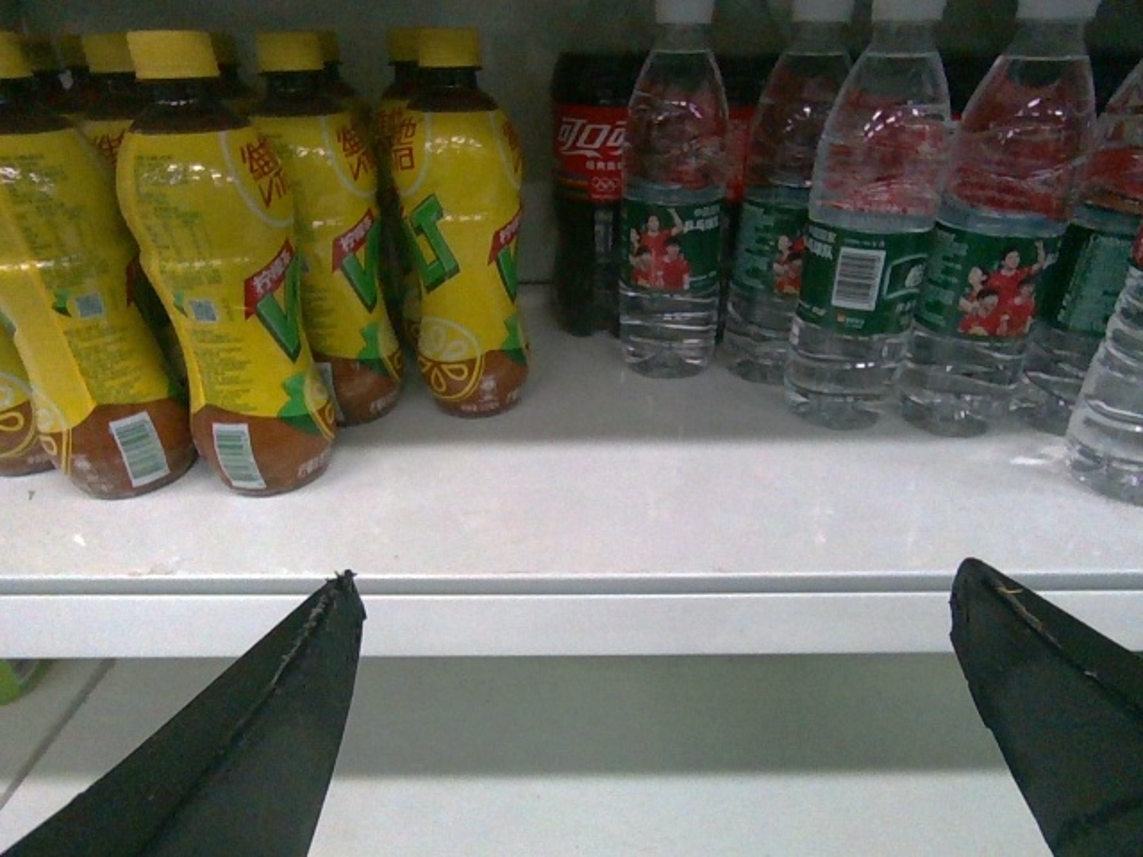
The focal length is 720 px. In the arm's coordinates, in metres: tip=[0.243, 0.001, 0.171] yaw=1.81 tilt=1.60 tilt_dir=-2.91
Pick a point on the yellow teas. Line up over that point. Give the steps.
Yellow teas: pixel (234, 268)
Going straight down, the gripper lands: below the image
Error right in the image ≈ -0.153 m
Error up in the image ≈ 0.218 m
Image right, in the arm's axes = (cos(yaw), sin(yaw)) = (cos(1.81), sin(1.81)) = (-0.237, 0.972)
Image up, in the arm's axes = (-sin(yaw), cos(yaw)) = (-0.972, -0.237)
Move = error right * image right + error up * image up = -0.153 * (-0.237, 0.972) + 0.218 * (-0.972, -0.237) = (-0.176, -0.200) m
Target = tip + move = (0.243, 0.001) + (-0.176, -0.200) = (0.067, -0.199) m
Length of the move = sqrt((-0.176)^2 + (-0.200)^2) = 0.266 m
Lined up before the move (within 0.02 m)? 0.266 >= 0.02, so no
